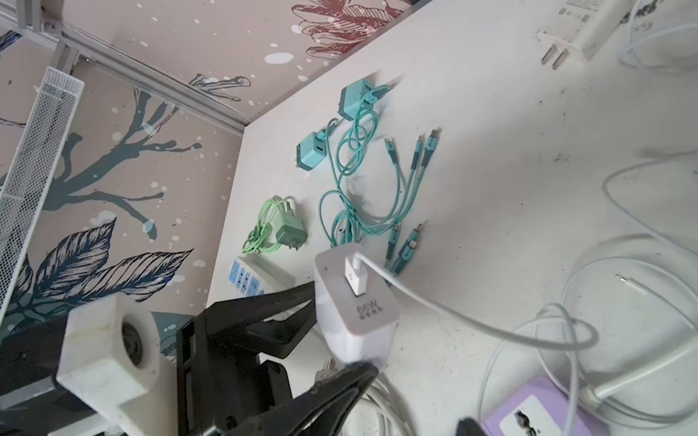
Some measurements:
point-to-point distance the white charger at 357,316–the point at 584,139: 24 cm.
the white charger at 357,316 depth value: 16 cm.
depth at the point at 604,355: 23 cm.
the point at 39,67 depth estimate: 70 cm.
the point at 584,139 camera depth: 28 cm.
